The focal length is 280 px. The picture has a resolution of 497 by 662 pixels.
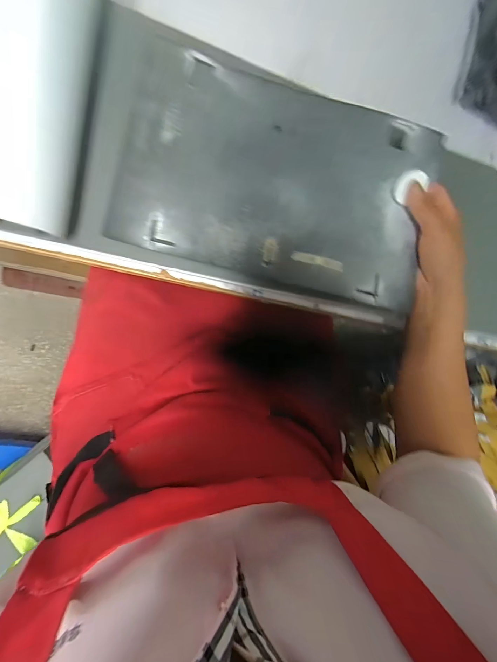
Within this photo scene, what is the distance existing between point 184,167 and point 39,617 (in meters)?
0.370

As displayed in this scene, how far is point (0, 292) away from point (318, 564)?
46.18 inches

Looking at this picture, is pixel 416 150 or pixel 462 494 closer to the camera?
pixel 462 494

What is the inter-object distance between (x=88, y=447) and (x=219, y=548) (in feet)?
0.725

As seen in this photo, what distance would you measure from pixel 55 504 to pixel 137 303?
273 millimetres

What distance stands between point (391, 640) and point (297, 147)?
1.375 ft

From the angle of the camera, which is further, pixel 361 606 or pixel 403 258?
pixel 403 258

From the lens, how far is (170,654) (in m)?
0.147

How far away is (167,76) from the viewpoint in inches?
11.83

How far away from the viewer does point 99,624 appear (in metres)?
0.142

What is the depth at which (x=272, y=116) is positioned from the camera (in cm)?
31.6

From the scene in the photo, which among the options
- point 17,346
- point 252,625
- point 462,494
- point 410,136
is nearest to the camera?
point 252,625

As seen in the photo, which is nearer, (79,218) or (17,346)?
(79,218)

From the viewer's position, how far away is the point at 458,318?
1.040 ft

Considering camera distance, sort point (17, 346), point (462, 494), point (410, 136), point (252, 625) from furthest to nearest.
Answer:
point (17, 346), point (410, 136), point (462, 494), point (252, 625)

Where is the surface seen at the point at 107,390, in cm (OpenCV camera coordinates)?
(-19.0, 8.0, 37.8)

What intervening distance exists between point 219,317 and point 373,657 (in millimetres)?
407

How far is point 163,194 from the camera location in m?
0.305

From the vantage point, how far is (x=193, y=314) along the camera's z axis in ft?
1.547

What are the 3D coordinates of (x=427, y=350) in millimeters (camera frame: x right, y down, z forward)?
(221, 24, 347)

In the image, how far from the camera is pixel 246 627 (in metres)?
0.173

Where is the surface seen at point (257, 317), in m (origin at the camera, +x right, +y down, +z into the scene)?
(0.017, -0.025, 0.513)

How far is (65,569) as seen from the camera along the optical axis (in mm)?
175
